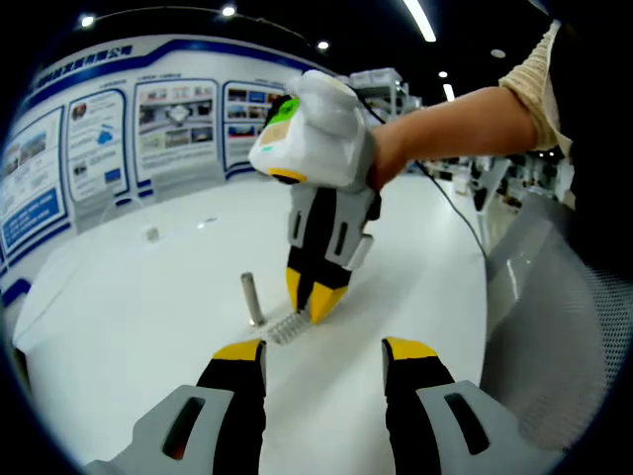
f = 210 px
**Question:** the spring at (287,327) vs the spot at (418,190), which is further away
**Answer:** spot at (418,190)

**Question:** Determine the distance from the spot at (376,218) to the spot at (457,197). Measure in mm. A rough figure will do. Just the number.
**Answer:** 894

**Question:** Under 400 mm from the camera, the pin at (253,297)?
**Answer:** yes

**Question:** Given 1100 mm, is the spot at (457,197) nearer the camera than that?
**Answer:** yes

**Question:** What's the 3D distance the pin at (253,297) to the spot at (182,355) (mm)? A rough figure will do. Just the number.
**Answer:** 97

**Question:** Find the difference in distance from the camera, the spot at (234,279) versus the spot at (182,355). Measure in mm. A rough figure will do. Just the number.
**Answer:** 120

